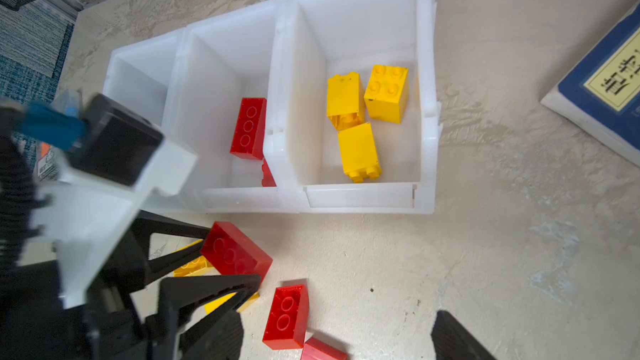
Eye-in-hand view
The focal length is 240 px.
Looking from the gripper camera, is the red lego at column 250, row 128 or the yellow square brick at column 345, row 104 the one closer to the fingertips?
The yellow square brick

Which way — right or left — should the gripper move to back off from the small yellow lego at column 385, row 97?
Left

